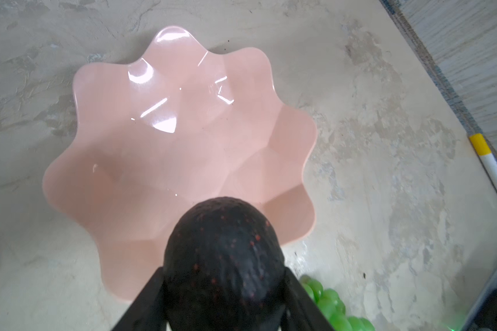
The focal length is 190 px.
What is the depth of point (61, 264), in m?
0.198
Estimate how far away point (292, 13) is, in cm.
32.7
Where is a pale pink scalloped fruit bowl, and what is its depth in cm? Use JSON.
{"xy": [189, 133], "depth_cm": 24.4}
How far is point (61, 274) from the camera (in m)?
0.196
